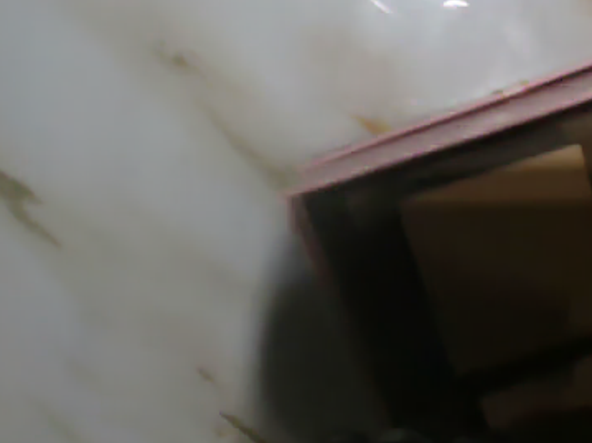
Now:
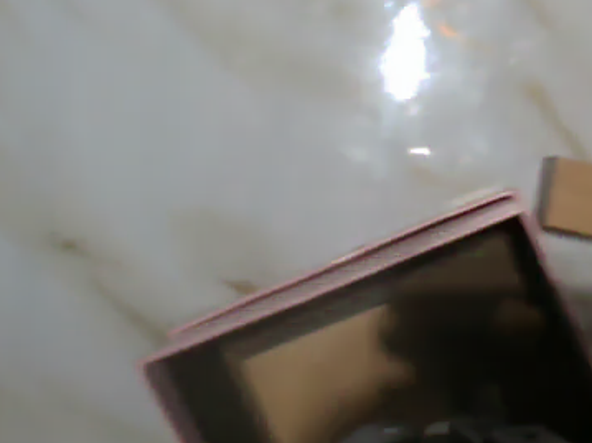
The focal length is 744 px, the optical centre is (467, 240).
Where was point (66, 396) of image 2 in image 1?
[168, 236]
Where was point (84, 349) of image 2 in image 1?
[190, 185]
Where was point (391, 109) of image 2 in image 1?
out of view
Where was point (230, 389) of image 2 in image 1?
[383, 236]
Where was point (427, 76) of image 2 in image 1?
out of view
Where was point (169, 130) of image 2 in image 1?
out of view
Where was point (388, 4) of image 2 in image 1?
out of view
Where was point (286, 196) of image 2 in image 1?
[431, 19]
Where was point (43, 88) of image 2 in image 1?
out of view
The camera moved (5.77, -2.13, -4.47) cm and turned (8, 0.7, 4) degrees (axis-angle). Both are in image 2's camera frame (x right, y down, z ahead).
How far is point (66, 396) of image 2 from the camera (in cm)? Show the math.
In image 1: (168, 236)
Lens distortion: small
With the camera's turn undone = (168, 236) rotated by (-8, -0.7, -4) degrees = (158, 362)
Shift in x = 158 − 66 = 92 px
Pixels from centre = 158 − 467 = -309 px
Depth = (focal length × move right − pixels from centre × move ahead) ÷ shift = (744 × 5.77 − (-309) × (-4.47)) ÷ 92 = (4292.88 − 1381.23) ÷ 92 = 2911.65 ÷ 92 = 31.6 cm
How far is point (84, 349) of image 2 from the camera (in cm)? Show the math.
In image 1: (190, 185)
Lens distortion: small
With the camera's turn undone = (190, 185) rotated by (-8, -0.7, -4) degrees = (180, 309)
Shift in x = 180 − 84 = 96 px
Pixels from centre = 180 − 467 = -287 px
Depth = (focal length × move right − pixels from centre × move ahead) ÷ shift = (744 × 5.77 − (-287) × (-4.47)) ÷ 96 = (4292.88 − 1282.89) ÷ 96 = 3009.99 ÷ 96 = 31.4 cm
